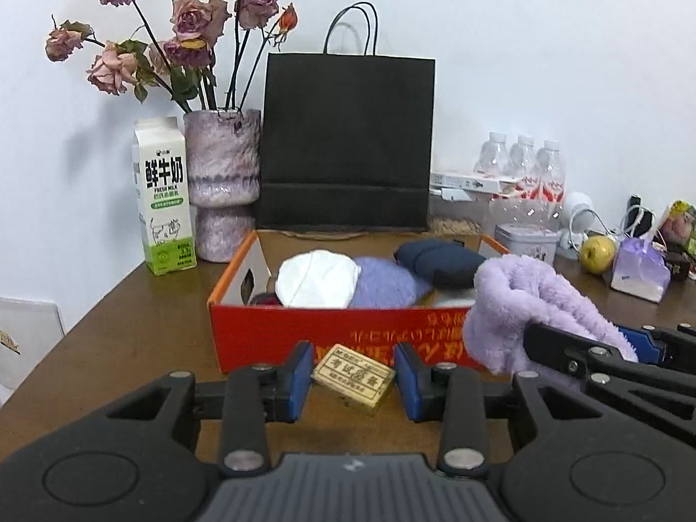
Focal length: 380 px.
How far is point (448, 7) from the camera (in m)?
0.57
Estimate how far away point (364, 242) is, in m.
0.52
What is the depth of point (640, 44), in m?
0.59
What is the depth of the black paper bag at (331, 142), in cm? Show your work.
Real size ≈ 25.2 cm
Edges: (262, 139), (430, 148)
Apparent size = √((430 - 262)² + (148 - 139)²) = 168 px
Distance = focal length · real size / apparent size = 380 · 25.2 / 168 = 57.0 cm
